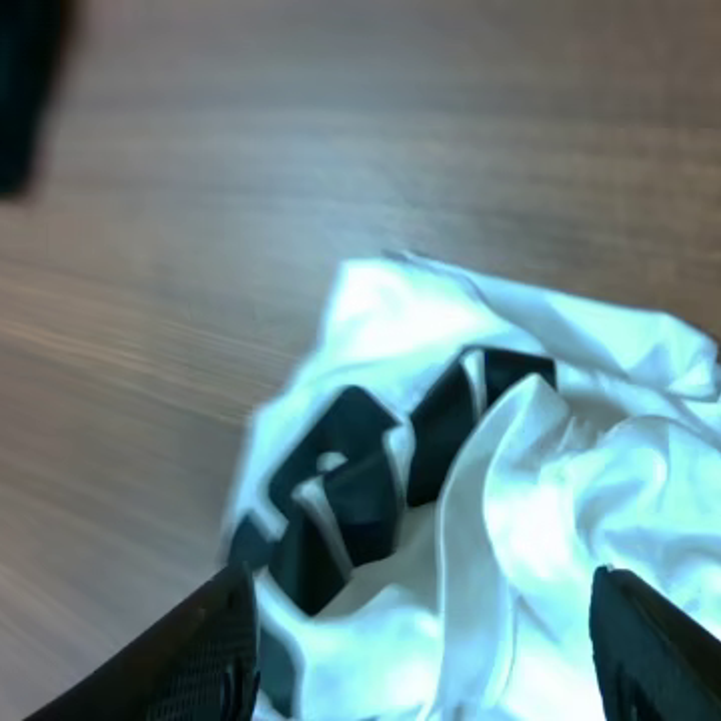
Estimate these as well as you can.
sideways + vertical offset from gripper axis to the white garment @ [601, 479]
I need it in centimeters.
right: 4.0 cm, down: 2.2 cm
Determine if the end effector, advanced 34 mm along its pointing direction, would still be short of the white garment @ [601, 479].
yes
